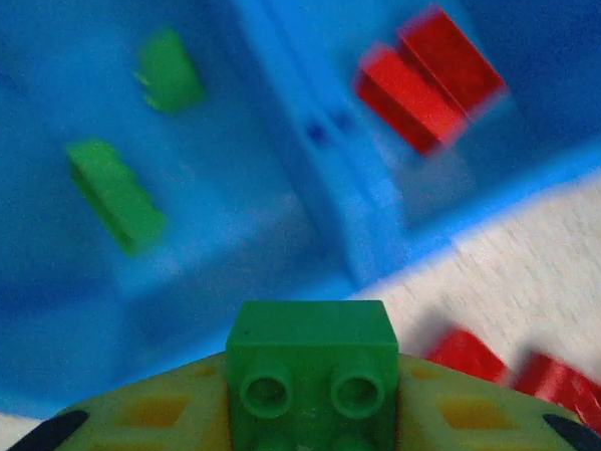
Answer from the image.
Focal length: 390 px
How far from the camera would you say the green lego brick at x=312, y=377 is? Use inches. 2.8 in, roughly.
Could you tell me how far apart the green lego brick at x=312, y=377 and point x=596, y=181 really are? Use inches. 10.5 in or so.
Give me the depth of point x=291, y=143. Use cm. It's roughly 16.7 cm from the lens.
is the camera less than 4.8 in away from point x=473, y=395 yes
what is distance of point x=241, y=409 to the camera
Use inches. Close to 2.9 in.
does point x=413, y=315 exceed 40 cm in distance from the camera no
